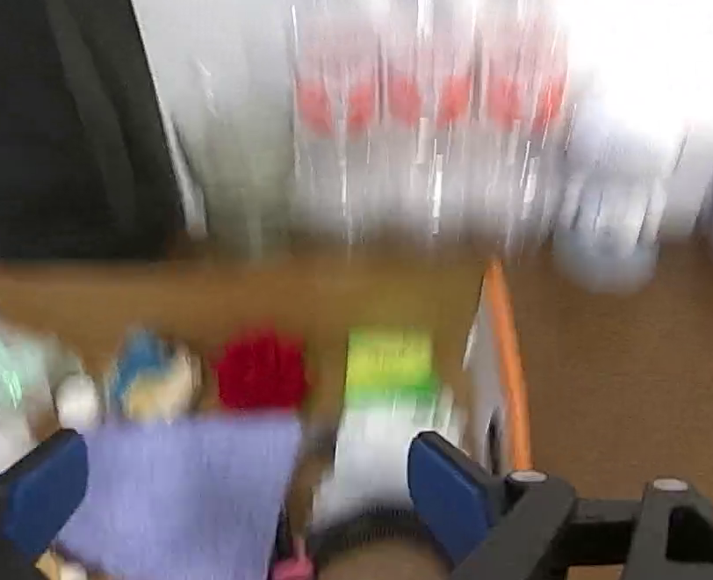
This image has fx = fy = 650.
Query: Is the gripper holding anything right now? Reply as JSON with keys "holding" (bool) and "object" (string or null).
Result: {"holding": false, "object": null}
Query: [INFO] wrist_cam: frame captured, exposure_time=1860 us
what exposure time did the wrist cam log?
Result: The logged exposure time is 1860 us.
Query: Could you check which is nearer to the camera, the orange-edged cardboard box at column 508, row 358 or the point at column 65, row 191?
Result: orange-edged cardboard box at column 508, row 358
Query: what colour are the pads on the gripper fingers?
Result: The gripper pads are dark blue.
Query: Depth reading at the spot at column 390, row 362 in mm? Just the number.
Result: 366
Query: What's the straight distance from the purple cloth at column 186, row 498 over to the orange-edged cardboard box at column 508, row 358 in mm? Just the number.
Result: 171
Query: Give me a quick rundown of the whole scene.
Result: A motion-blurred view looks into an open box of mixed items, including a flat purple piece, a red item and something yellow and green. Behind the box is a row of clear bottle-like objects with red bands, next to a large black object on the left. Two gripper fingers show at the bottom of the frame.
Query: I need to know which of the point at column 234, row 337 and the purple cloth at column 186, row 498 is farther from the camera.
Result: point at column 234, row 337
